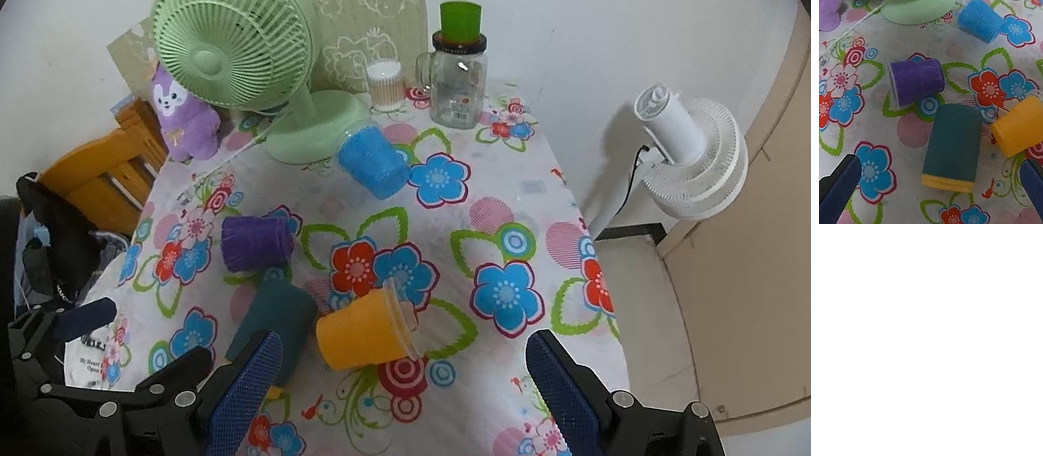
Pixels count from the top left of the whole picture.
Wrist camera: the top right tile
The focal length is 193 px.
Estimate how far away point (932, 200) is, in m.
0.246
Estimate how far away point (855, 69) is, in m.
0.339
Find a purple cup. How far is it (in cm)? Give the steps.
Pixel: (917, 81)
Endpoints: (910, 57), (924, 98)
Apparent size = √((924 − 910)² + (98 − 57)²) = 43 px
Real size ≈ 6.2 cm
Depth = focal length × real size / apparent size = 193 × 6.2 / 43 = 27.8 cm
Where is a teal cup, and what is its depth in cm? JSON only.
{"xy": [952, 147], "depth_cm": 22.3}
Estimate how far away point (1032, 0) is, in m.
0.401
